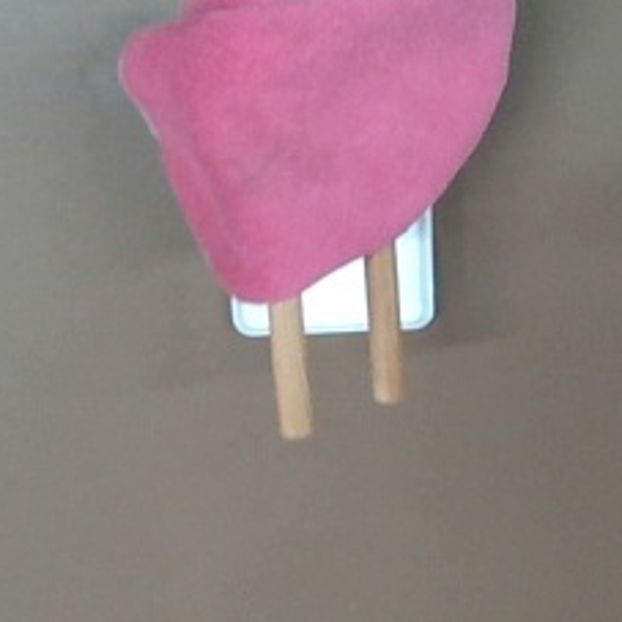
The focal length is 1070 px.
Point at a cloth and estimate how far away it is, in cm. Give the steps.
Position in the image: (316, 121)
Edge pixels: (171, 178), (514, 19)
Size in pixels = sqrt((514 - 171)^2 + (178 - 19)^2) = 378 px
True size ≈ 15.2 cm
Distance = focal length * true size / size in pixels = 1070 * 15.2 / 378 = 43.0 cm
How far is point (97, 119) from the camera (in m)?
0.53
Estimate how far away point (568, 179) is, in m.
0.54
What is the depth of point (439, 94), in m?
0.42
